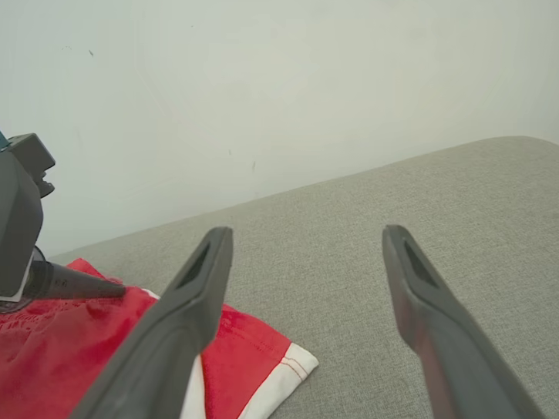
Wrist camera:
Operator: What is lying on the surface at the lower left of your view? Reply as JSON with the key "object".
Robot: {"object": "red and white cloth, probably a garment"}
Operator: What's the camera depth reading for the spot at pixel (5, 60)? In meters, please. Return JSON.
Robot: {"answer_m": 0.595}
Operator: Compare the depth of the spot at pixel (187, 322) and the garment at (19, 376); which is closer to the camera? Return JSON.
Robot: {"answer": "spot at pixel (187, 322)"}
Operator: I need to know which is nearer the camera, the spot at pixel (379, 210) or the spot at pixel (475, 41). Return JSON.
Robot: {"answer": "spot at pixel (379, 210)"}
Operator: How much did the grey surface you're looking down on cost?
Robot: I can't tell from the photo.
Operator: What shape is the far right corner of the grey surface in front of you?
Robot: The far right corner is rounded.
